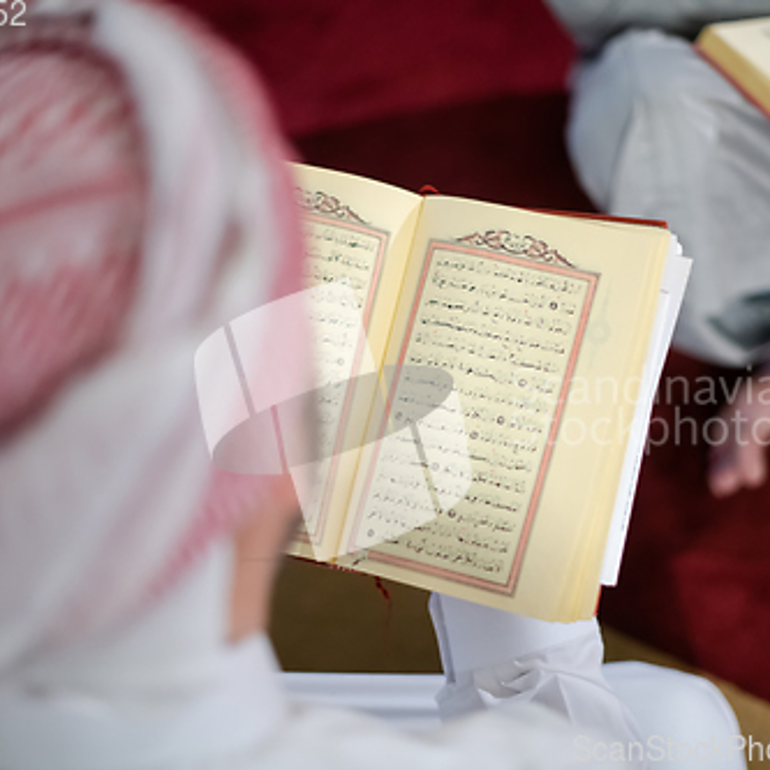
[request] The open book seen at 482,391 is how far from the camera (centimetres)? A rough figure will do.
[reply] 40cm
